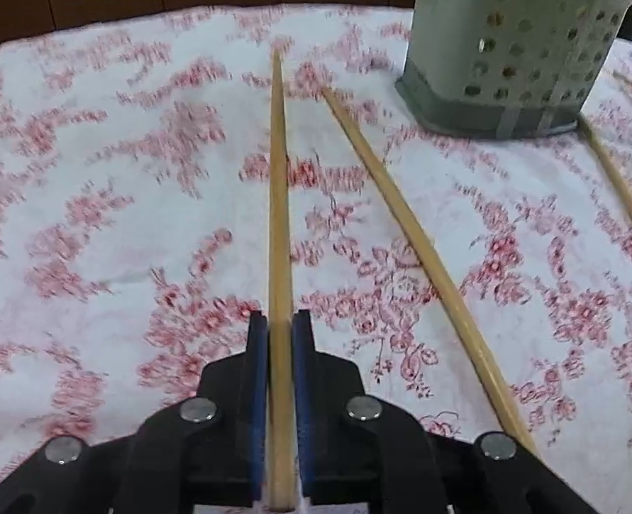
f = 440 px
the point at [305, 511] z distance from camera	4.8 inches
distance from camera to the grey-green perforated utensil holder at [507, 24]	7.1 inches
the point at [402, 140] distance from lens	9.0 inches
